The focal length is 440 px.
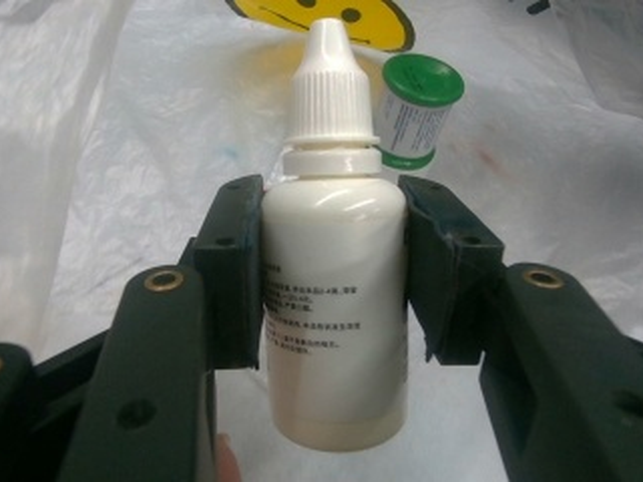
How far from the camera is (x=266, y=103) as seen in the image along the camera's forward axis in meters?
0.254

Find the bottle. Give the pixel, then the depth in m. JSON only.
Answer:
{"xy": [334, 292], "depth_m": 0.076}

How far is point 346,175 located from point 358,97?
0.047ft

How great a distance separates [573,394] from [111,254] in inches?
6.94

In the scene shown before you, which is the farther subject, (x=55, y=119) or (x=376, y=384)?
(x=55, y=119)

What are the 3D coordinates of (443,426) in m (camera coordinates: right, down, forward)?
(0.044, 0.068, 0.159)

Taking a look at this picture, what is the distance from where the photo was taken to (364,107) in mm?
79

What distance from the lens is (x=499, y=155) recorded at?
10.33 inches

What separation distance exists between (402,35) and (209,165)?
5.89 inches

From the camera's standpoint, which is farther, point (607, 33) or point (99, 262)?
point (607, 33)

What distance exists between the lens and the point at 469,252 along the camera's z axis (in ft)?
0.208

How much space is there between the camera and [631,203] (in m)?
0.256

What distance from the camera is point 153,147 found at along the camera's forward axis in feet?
0.713

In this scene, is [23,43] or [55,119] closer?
[55,119]

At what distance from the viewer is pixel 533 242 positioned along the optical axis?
22.4 centimetres

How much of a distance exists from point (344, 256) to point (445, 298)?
18 millimetres

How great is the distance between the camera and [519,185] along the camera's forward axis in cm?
24.8

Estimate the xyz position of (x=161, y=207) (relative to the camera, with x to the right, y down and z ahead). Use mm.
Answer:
(-73, -15, 198)
